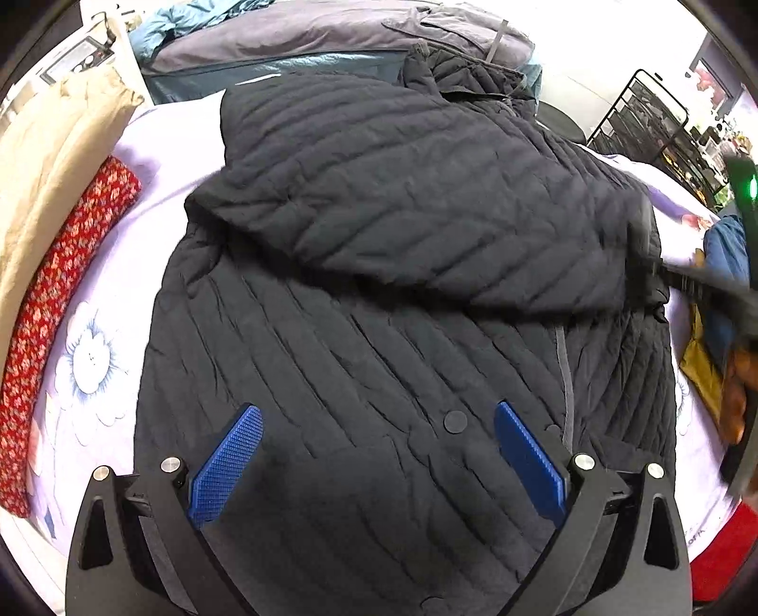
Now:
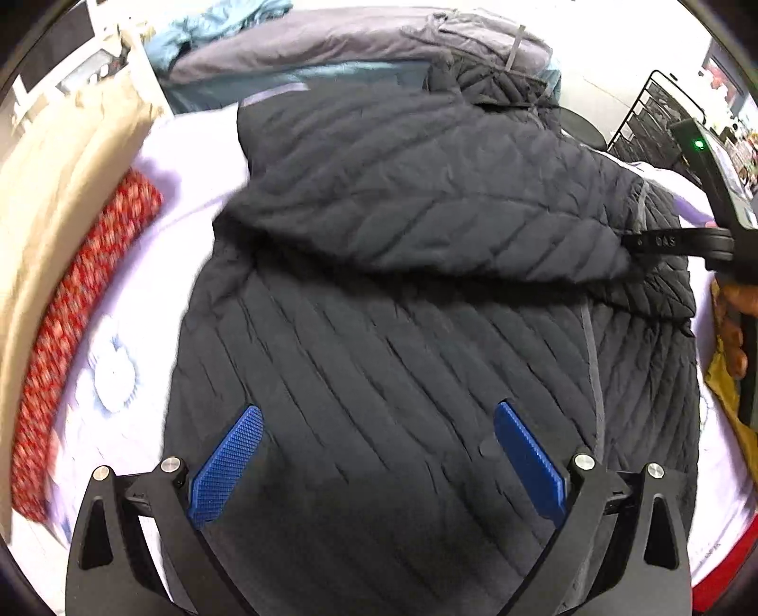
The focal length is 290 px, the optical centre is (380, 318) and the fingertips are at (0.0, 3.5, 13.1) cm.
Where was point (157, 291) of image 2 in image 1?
[132, 276]
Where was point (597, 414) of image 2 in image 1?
[565, 393]
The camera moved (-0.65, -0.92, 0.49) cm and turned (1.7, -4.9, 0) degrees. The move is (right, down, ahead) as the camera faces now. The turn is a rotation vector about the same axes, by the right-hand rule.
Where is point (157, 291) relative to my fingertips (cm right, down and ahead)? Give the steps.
Match in image 1: (132, 276)
Lens distortion: too large to triangulate
Estimated depth ≈ 23.5 cm
Right of the camera ≈ -23.4 cm
Down from the camera ≈ -2.8 cm
From the fingertips = (right, down, depth) - fingertips = (-23.4, -2.8, 23.5) - (0.0, 3.5, 13.1) = (-23.4, -6.3, 10.4) cm
Between the fingers? no
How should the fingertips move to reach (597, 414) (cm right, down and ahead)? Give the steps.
Match in image 1: (565, 393)
Lens distortion: too large to triangulate
Estimated depth ≈ 16.3 cm
Right of the camera ≈ 16.3 cm
Down from the camera ≈ 7.2 cm
From the fingertips = (right, down, depth) - fingertips = (16.3, 7.2, 16.3) - (0.0, 3.5, 13.1) = (16.3, 3.7, 3.2) cm
Between the fingers? no
